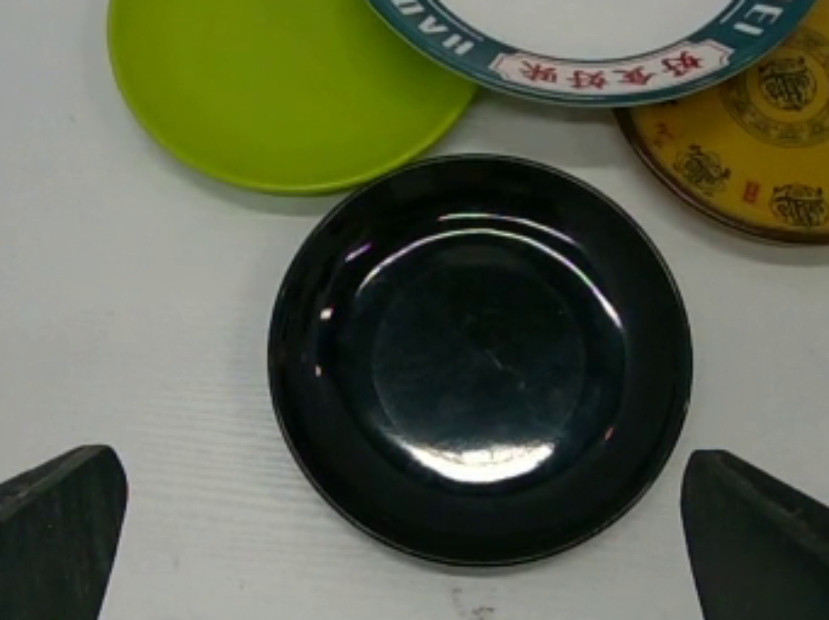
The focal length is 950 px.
Which direction, right or left, would a robot push the black plate at (482, 331) to get it to the lime-green plate at (256, 62)? Answer in JSON.
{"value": "left"}
Robot gripper fingers open to 7 cm: is the black plate at (482, 331) too wide to fit between them? Answer in JSON.
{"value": true}
Looking at the frame, which way is the black plate at (482, 331) from the lime-green plate at (256, 62), up or down? Answer in JSON.
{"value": "down"}
